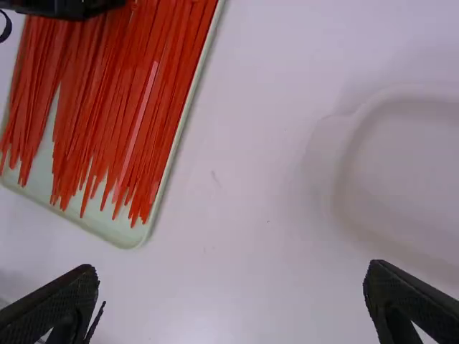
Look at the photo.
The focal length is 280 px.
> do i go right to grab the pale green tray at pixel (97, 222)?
nope
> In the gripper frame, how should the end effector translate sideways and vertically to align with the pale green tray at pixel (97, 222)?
It's 6.6 in left and 5.3 in down.
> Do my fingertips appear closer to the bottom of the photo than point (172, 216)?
Yep.
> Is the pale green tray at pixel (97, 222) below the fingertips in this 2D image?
Nope.
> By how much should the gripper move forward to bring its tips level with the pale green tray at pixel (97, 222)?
8.7 in along the approach axis.
